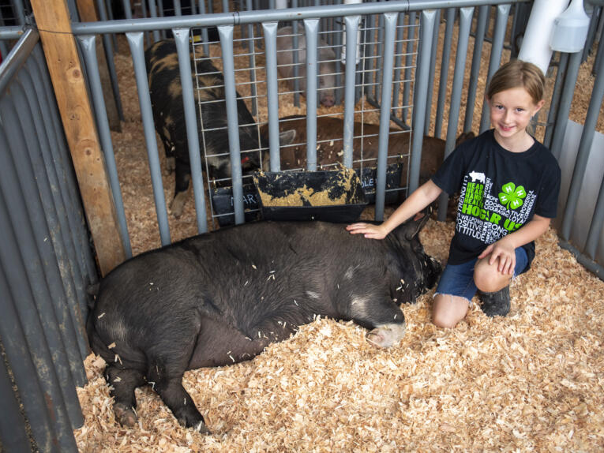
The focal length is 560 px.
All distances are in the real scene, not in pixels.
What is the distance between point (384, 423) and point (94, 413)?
1263 mm

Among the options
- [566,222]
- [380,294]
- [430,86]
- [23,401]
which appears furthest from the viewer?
[430,86]

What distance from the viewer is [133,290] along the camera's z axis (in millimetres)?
2553

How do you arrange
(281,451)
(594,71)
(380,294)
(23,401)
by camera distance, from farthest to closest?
(594,71) > (380,294) > (281,451) > (23,401)

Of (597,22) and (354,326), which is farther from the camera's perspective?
(597,22)

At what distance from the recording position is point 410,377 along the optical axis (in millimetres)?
2654

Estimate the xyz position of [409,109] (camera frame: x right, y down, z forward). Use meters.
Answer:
(1.11, -1.22, 5.79)

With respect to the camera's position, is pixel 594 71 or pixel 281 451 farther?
pixel 594 71

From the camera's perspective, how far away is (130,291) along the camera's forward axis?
2.55m

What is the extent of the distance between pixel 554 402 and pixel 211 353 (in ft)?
5.21

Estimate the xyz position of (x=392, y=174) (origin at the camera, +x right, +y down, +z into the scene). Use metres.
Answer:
(0.62, -0.36, 3.86)

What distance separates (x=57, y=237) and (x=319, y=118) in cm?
266

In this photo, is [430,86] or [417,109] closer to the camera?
[417,109]

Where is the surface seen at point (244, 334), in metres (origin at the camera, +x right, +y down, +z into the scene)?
(-0.28, 0.53, 2.74)

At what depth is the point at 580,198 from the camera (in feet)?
11.4

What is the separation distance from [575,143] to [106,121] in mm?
2734

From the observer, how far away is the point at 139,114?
5751 millimetres

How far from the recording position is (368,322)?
2.88 meters

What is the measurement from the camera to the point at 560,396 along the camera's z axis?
2.54 metres

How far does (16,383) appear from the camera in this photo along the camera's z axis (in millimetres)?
1790

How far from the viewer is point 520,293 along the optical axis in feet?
10.6

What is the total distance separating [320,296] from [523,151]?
49.1 inches

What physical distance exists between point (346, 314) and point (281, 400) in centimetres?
59
